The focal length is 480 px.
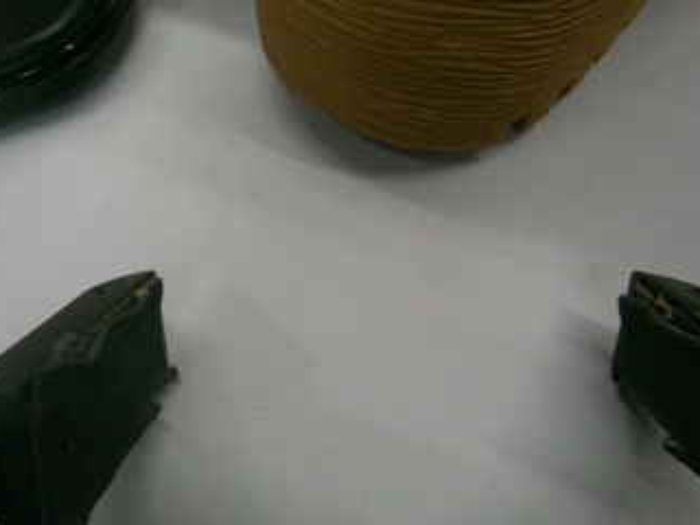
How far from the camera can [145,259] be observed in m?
0.110

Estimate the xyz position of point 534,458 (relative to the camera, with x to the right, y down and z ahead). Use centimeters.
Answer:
(3.6, 3.8, 9.1)

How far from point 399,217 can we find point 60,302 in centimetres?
8.0

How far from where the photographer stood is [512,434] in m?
0.093

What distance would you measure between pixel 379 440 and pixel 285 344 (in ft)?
0.090

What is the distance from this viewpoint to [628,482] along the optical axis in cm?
9.0

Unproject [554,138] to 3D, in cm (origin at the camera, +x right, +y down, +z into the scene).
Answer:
(5.5, -3.3, 12.7)

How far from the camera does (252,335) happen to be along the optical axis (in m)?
0.102

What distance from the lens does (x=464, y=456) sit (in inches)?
3.60

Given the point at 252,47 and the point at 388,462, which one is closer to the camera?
the point at 388,462

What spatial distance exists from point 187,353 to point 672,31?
0.169 meters

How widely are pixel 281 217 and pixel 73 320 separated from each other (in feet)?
0.188

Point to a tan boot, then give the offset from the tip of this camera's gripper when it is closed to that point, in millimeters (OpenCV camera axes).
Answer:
[442, 66], offset (10, -45, -19)

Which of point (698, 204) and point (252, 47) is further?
point (252, 47)

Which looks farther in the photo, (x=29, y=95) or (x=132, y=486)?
(x=29, y=95)

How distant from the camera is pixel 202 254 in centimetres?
11.1

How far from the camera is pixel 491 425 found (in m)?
0.094

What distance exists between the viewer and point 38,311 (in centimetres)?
10.4
